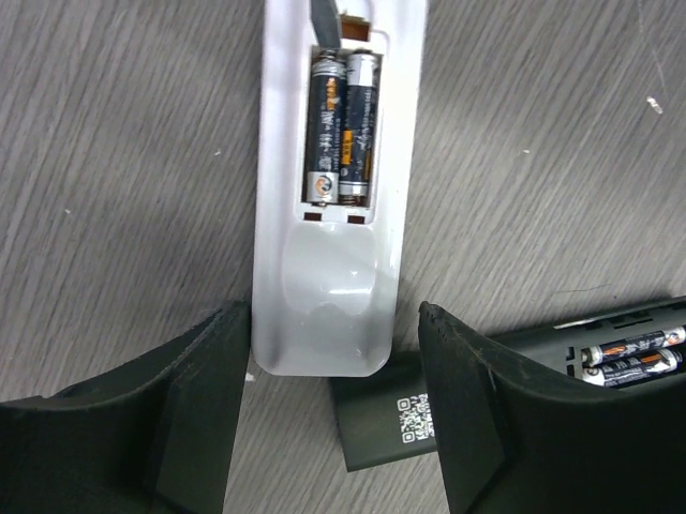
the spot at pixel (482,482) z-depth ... 8.5 cm
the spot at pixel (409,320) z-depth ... 16.2 cm
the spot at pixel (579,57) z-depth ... 15.1 cm
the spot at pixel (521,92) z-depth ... 15.0 cm
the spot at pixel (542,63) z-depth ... 14.9 cm
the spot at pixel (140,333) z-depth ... 14.9 cm
